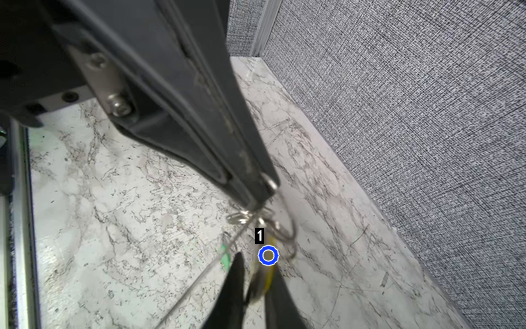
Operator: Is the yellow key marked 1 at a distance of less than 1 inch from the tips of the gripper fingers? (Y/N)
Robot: Y
